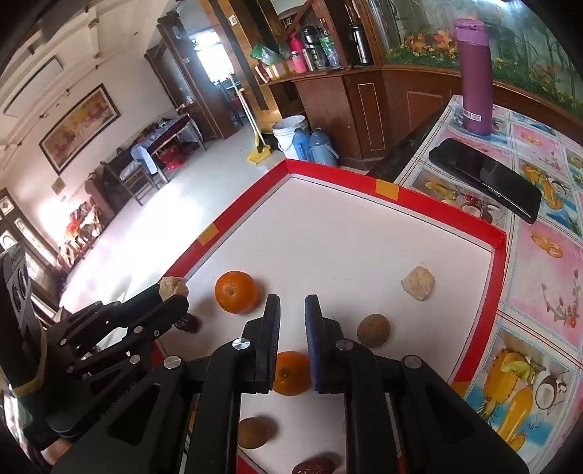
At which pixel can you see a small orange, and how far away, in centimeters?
(290, 372), 11.9 centimeters

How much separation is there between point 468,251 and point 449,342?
8.5cm

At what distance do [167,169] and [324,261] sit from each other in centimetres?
395.8

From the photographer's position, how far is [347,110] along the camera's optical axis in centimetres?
119.1

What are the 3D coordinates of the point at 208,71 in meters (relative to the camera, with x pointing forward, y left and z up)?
(2.598, 1.280, 2.725)

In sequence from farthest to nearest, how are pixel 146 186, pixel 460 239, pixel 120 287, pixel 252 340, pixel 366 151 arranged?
pixel 146 186 > pixel 120 287 > pixel 366 151 > pixel 460 239 > pixel 252 340

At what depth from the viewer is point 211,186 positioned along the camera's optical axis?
7.281ft

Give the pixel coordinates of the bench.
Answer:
(543, 263)

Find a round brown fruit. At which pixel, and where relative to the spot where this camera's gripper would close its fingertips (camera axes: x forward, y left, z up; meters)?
[374,330], offset (-0.002, -0.052, -0.018)

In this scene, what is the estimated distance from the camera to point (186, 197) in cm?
230.3

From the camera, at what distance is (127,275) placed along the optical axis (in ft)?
5.867

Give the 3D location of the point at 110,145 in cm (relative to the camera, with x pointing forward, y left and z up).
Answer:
(308.9, 360.8, 196.5)

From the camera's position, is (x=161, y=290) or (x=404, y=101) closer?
(x=161, y=290)

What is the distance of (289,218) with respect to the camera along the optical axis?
23.6 cm

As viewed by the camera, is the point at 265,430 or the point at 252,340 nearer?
the point at 252,340

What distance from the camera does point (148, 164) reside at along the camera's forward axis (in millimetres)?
2670

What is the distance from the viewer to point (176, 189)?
2.575 m

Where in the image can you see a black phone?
(485, 179)

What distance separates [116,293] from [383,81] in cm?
277.0

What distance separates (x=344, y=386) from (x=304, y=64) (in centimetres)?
176.7

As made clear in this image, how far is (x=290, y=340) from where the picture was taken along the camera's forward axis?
158 millimetres

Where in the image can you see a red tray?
(499, 252)

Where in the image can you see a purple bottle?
(476, 73)
